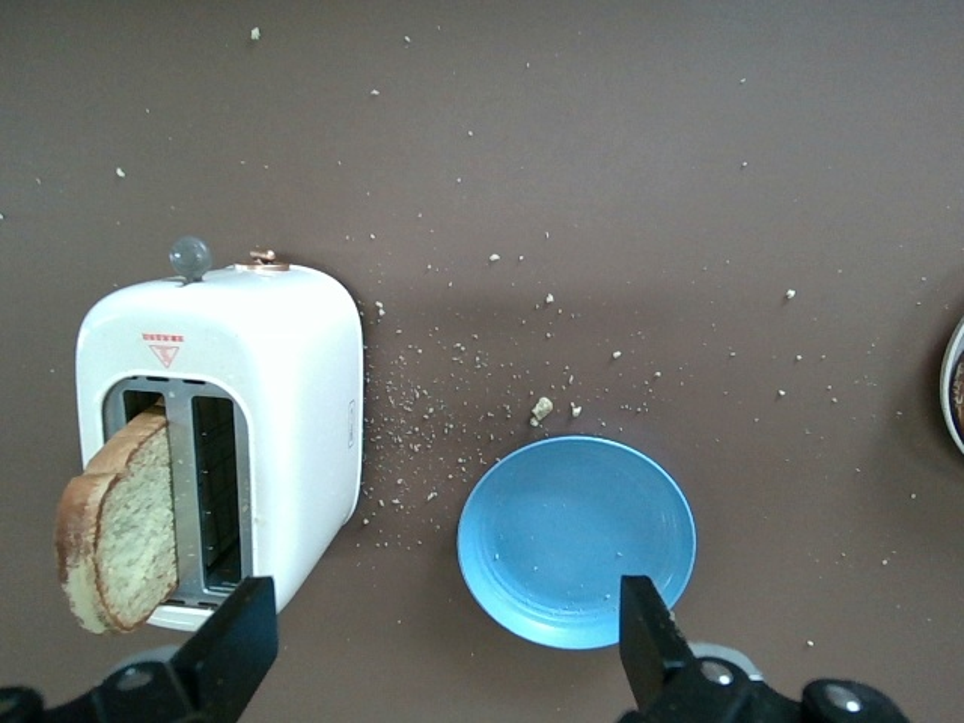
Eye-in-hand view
**Which of the gripper's sides, left or right, faces away from the toaster from the wrist camera's view?**
Right.

**If the robot turned its wrist camera as little as possible so that the toaster just slipped out of view, would it turn left or right?**
Right.

